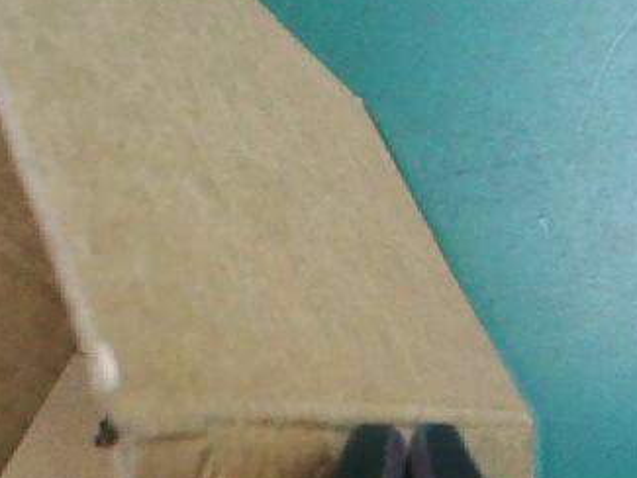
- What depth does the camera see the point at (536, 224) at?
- The depth is 257 millimeters.
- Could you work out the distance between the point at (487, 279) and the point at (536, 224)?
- That's roughly 20 millimeters.
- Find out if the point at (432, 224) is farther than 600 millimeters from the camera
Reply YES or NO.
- NO
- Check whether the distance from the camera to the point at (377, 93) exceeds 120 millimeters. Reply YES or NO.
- YES
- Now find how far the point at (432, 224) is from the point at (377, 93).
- Estimated: 42 millimeters.
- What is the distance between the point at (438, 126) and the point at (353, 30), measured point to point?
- That's roughly 40 millimeters.
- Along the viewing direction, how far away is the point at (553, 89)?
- About 260 millimeters.
